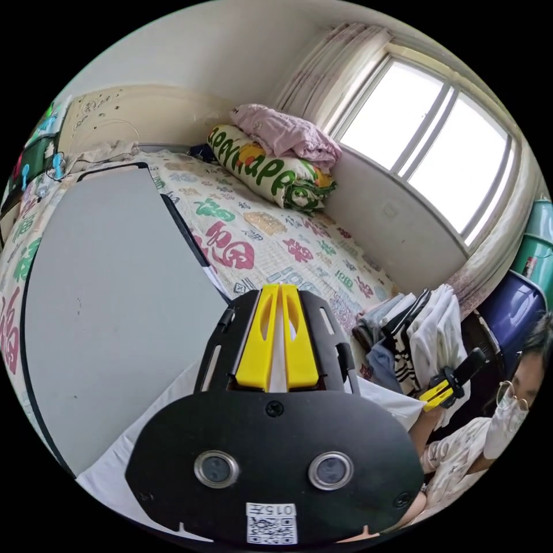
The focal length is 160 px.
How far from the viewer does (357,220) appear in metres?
1.347

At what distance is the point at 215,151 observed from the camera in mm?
1205

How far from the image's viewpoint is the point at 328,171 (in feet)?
3.700

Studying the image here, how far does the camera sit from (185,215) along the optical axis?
1.851 ft

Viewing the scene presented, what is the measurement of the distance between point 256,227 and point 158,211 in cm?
43.3

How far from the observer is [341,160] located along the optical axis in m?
1.185

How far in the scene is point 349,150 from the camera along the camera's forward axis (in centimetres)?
113.6

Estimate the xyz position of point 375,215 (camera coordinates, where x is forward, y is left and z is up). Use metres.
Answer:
(1.216, -0.870, 0.597)

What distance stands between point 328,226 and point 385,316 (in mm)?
991

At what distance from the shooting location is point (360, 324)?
513 millimetres

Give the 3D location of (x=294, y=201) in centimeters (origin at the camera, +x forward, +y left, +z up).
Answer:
(108.3, -11.5, 58.9)

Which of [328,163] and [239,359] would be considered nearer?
[239,359]

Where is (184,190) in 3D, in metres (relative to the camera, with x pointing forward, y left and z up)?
(0.704, 0.509, 0.499)

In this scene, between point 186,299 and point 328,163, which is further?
point 328,163

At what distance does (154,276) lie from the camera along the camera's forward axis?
33.2 cm

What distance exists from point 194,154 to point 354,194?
169.0cm

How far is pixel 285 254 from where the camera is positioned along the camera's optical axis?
67.3cm

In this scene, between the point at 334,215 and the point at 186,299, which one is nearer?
the point at 186,299

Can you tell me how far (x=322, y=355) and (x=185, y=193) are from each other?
3.095 ft

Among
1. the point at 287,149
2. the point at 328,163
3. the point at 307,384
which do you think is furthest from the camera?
the point at 328,163

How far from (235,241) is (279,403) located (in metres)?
0.595

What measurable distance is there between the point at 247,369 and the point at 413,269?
5.069ft

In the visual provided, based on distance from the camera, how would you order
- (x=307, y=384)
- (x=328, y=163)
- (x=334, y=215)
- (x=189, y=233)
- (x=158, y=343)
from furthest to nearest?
(x=334, y=215)
(x=328, y=163)
(x=189, y=233)
(x=158, y=343)
(x=307, y=384)
